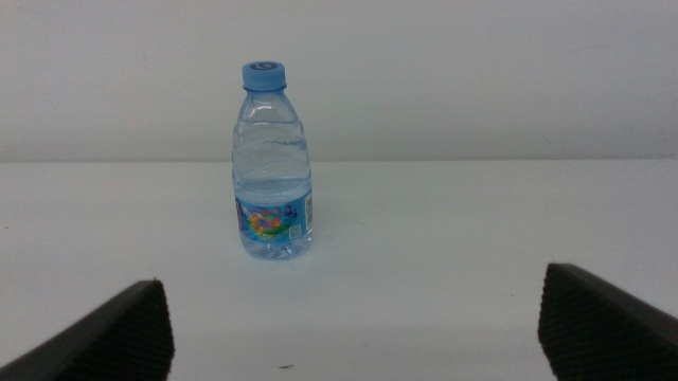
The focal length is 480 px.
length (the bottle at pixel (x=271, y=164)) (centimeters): 16.0
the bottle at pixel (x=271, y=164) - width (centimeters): 6.0
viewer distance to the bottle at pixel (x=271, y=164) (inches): 14.4
